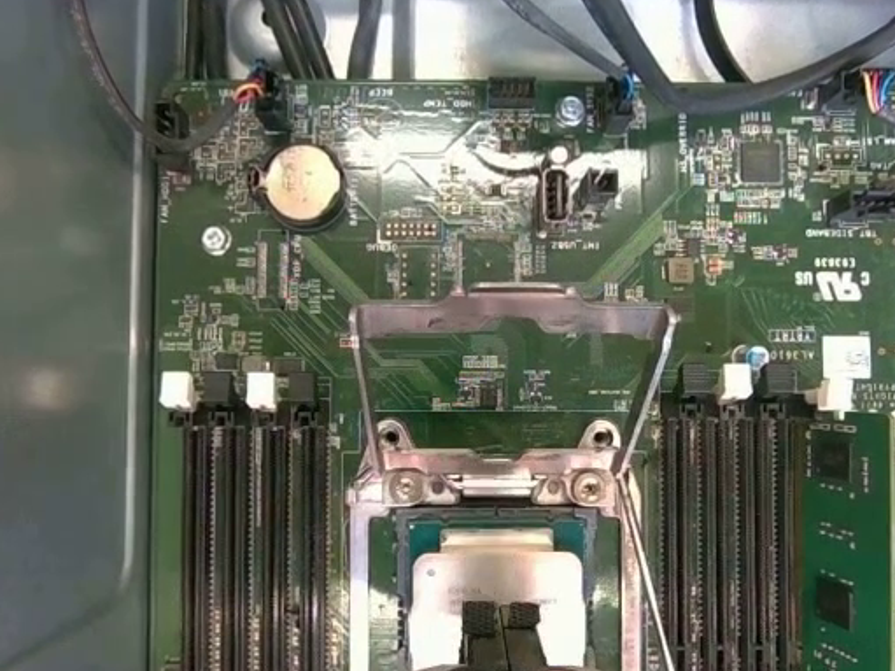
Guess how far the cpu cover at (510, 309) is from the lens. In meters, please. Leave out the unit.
0.127
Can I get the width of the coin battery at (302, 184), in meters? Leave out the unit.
0.024
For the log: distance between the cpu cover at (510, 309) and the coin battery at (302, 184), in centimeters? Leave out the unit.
8.1
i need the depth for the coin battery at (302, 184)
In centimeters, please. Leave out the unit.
17.9
